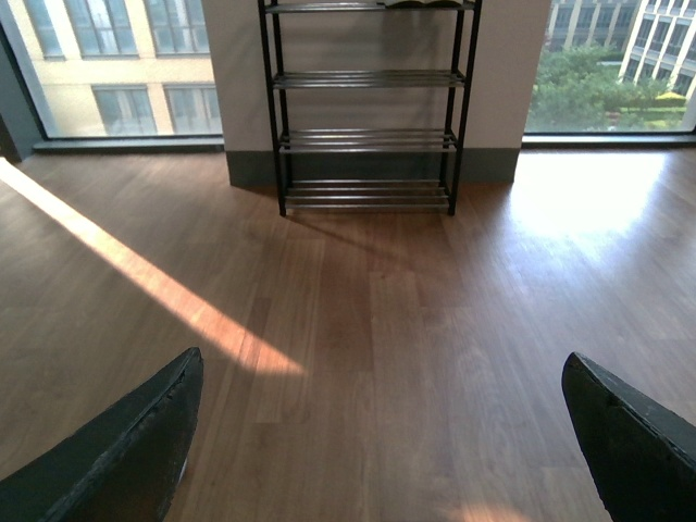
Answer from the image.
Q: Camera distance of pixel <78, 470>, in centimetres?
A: Somewhere near 6.2 centimetres.
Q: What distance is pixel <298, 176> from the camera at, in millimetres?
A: Close to 1375 millimetres.
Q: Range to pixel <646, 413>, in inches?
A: I'd say 3.0 inches.
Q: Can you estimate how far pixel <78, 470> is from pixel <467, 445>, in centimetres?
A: About 65.5 centimetres apart.
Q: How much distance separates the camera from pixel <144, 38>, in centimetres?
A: I'd estimate 151.0 centimetres.
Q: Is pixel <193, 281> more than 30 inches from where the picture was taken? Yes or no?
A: Yes
